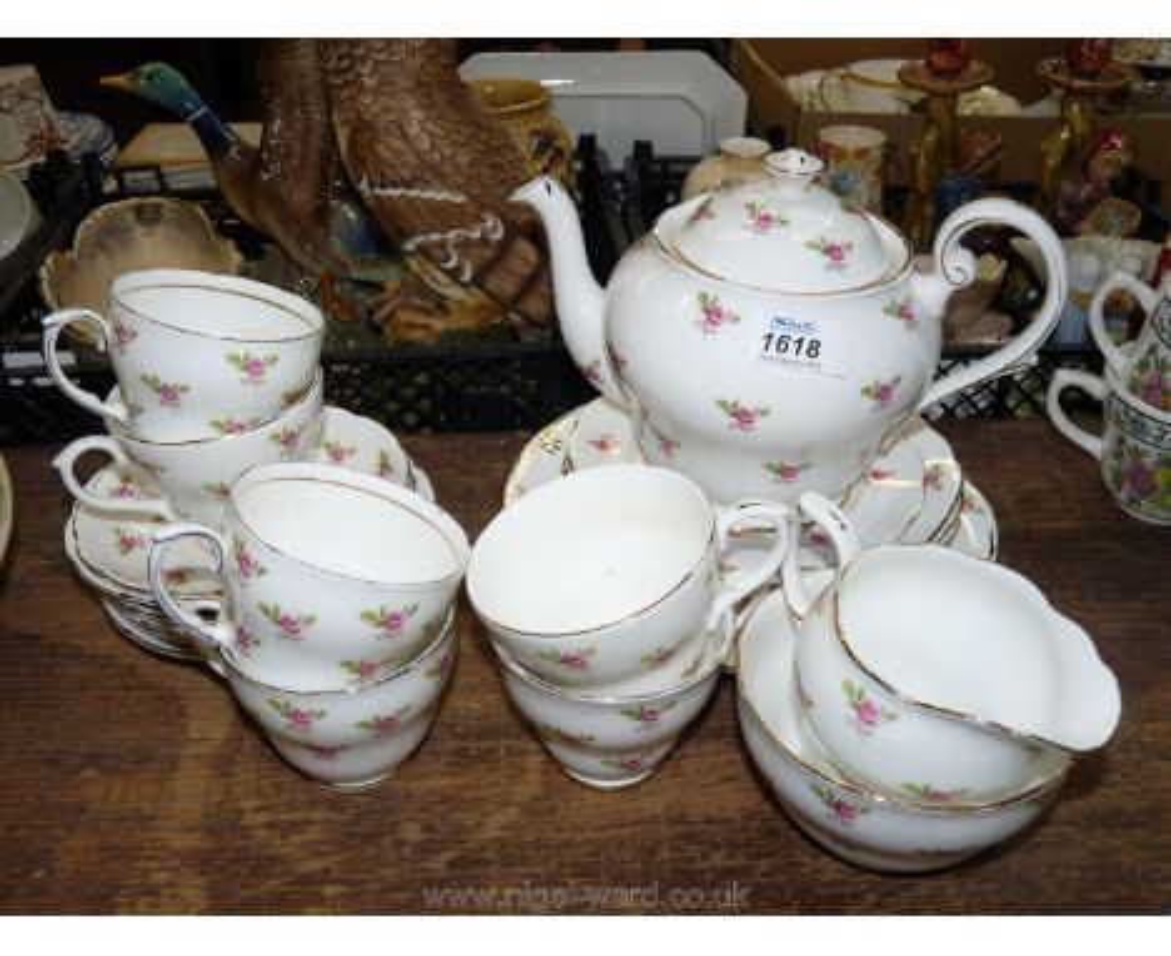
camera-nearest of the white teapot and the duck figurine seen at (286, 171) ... white teapot
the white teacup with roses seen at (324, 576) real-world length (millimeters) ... 112
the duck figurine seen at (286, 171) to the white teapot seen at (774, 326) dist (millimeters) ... 348
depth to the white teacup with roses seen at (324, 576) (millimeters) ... 578
